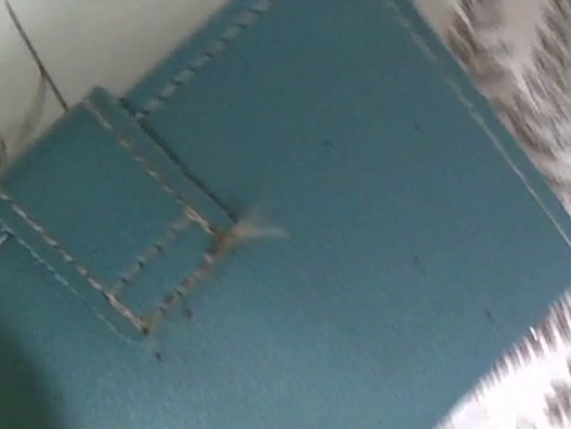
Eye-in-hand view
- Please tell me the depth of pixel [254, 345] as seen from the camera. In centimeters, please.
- About 11.6 centimetres from the camera.
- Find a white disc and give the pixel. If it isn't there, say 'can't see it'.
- can't see it
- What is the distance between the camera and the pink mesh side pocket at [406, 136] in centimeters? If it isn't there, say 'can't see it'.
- can't see it
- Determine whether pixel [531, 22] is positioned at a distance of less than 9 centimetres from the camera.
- no
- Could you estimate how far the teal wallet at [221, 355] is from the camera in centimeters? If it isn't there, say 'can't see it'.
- The camera is 11.5 centimetres from the teal wallet at [221, 355].
